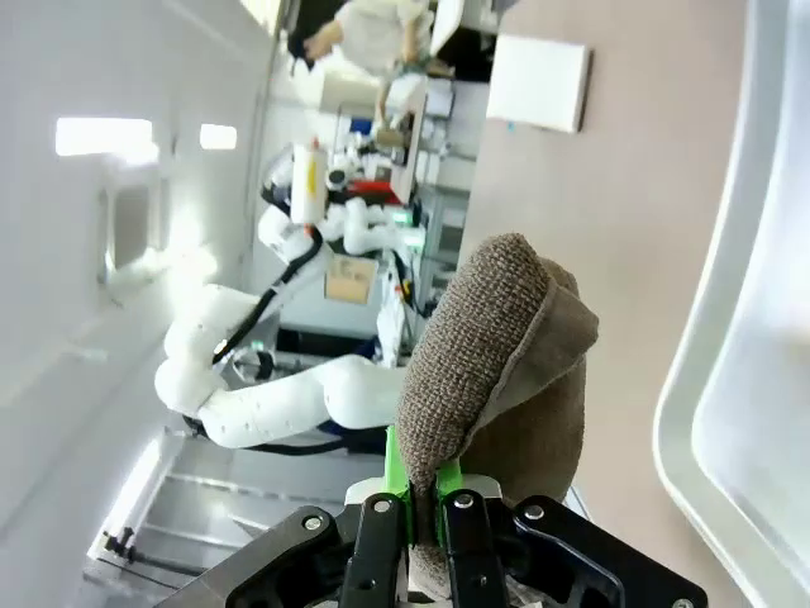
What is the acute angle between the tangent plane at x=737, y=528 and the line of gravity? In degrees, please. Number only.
24
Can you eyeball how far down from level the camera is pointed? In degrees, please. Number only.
7
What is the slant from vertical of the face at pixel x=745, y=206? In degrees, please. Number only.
24
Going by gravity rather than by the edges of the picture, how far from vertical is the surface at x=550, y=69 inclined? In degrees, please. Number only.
44
